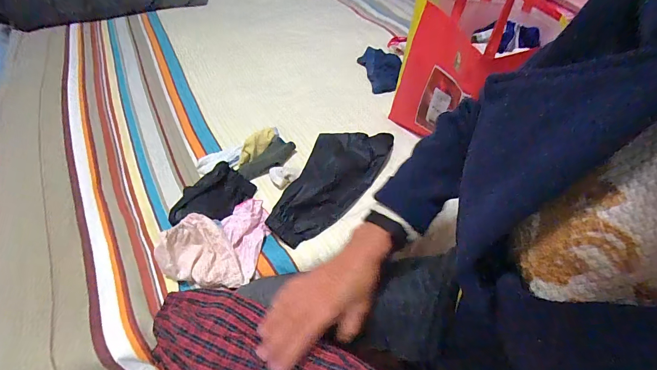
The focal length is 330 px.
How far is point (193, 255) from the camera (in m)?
0.47
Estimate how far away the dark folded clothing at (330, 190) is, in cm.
68.5
